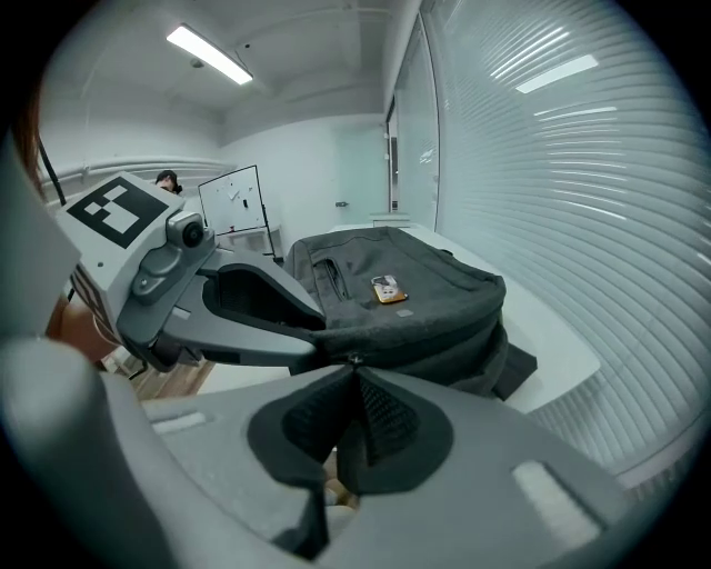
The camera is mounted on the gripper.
### Compared with the backpack at <411, 301>, is the spot at pixel <296, 259> closer to the camera?
No.

### Tell me the distance from the camera to the spot at pixel <301, 310>. Use inches.
5.2 inches.

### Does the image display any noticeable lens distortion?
Yes, the image has a strong fisheye distortion with dark, rounded corners.

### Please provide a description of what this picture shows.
The picture shows a wide-angle view of a white room in which grey gripper jaws are positioned near a dark grey bag on a white table, with a whiteboard, a person in a dark cap and a wall of blinds also visible.

### What's the camera depth reading for the spot at pixel <297, 238>? Use inches.
121.1 inches.

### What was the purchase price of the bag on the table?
The purchase price of the bag cannot be determined from the photo.

